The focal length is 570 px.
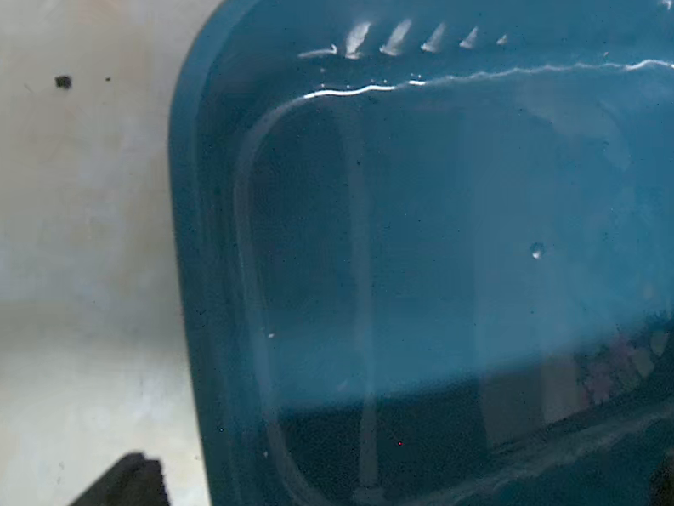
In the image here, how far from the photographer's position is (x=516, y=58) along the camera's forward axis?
0.208 m

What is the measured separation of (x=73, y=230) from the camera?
0.185m

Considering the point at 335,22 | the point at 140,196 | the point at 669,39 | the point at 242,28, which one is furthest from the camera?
the point at 669,39

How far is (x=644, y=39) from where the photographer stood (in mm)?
213

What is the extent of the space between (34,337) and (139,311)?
27 mm

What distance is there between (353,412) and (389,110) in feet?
0.314

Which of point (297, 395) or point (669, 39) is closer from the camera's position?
point (297, 395)

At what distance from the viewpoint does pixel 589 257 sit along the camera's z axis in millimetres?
213

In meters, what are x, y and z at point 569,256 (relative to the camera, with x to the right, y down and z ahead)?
(0.090, 0.001, 0.212)

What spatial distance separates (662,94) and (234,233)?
186 millimetres

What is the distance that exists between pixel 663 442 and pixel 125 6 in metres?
0.235

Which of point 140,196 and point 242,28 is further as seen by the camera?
point 140,196

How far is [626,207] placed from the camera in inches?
8.58

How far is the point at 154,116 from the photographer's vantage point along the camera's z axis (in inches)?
7.53

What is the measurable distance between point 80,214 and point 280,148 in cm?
6.2

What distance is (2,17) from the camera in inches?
7.29

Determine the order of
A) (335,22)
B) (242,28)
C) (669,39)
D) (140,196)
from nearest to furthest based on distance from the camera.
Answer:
1. (242,28)
2. (335,22)
3. (140,196)
4. (669,39)

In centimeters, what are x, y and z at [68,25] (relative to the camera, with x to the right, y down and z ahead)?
(-8.5, -7.0, 18.8)

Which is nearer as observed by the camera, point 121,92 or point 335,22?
point 335,22

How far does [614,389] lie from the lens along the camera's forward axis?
0.694ft

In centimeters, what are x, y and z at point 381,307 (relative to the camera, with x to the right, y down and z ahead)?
(1.6, 1.6, 19.7)

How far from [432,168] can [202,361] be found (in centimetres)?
10.9

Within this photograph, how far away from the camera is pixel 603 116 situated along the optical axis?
0.218m
